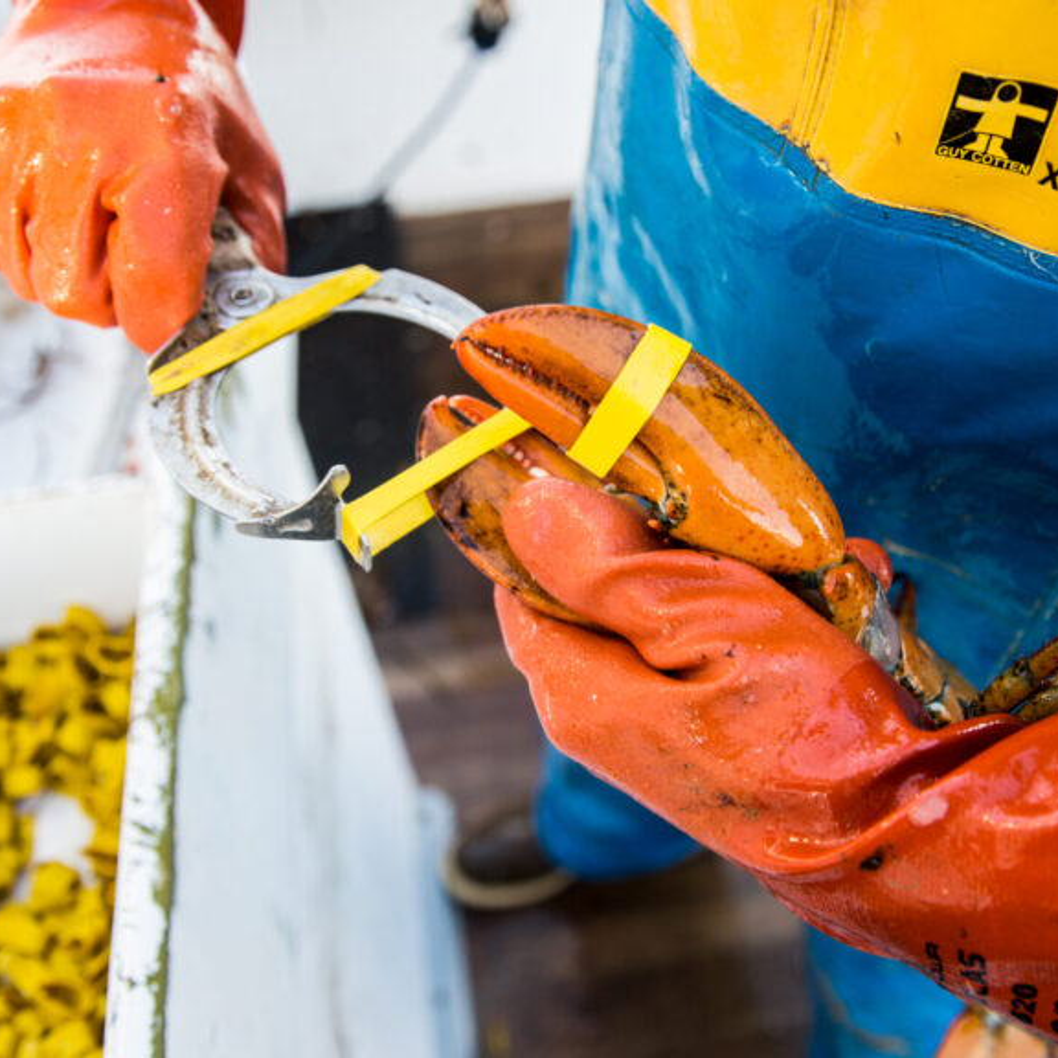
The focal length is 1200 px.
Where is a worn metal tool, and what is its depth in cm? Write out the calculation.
Pixel: (234, 342)
Edges: (190, 493), (348, 270)
Apparent size = sqrt((348 - 190)**2 + (493 - 270)**2) = 273 px
True size ~ 9.0 cm
Depth = focal length * true size / apparent size = 1200 * 9.0 / 273 = 39.6 cm
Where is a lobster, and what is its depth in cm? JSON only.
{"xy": [750, 509], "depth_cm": 32.8}
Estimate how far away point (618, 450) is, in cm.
32.8
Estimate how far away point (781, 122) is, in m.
0.376
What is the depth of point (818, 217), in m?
0.383
